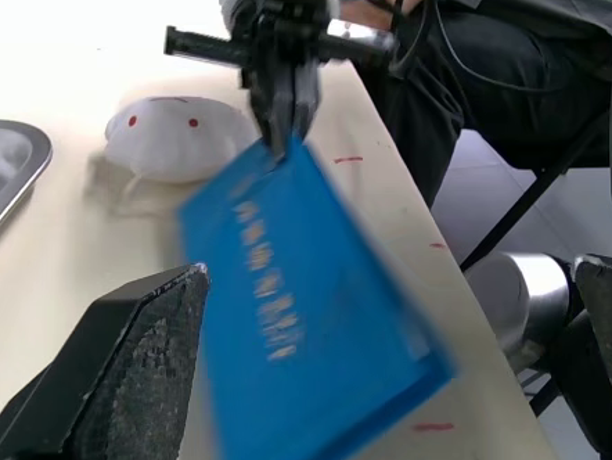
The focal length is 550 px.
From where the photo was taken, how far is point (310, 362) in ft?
0.63

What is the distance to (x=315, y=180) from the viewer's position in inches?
9.23

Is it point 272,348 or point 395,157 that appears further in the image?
point 395,157

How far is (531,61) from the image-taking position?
2.910ft

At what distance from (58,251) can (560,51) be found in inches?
35.83

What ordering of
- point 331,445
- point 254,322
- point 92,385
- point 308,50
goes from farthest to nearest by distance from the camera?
1. point 308,50
2. point 254,322
3. point 331,445
4. point 92,385

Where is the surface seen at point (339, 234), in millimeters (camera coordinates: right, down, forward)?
(14, 2, 212)

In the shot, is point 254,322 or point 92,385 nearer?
point 92,385

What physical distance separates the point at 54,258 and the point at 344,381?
188 millimetres

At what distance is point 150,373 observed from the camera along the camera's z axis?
0.08 metres

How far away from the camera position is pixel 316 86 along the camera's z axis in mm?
274

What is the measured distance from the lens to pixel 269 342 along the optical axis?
0.691ft

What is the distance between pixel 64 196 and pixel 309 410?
0.746 feet

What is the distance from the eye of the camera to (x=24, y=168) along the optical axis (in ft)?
1.05

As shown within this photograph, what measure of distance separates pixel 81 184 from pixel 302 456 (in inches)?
9.46

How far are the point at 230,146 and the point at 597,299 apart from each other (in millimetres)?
266

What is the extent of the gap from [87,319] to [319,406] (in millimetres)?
120

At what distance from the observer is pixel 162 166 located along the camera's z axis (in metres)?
0.32

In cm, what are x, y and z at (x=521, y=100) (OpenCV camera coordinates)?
(36.6, -22.0, 89.7)

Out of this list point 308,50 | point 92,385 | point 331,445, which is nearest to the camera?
point 92,385

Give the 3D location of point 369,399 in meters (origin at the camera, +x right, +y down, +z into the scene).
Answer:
(0.020, 0.052, 0.168)

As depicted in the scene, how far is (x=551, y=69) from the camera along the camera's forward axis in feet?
2.96

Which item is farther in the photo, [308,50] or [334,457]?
[308,50]
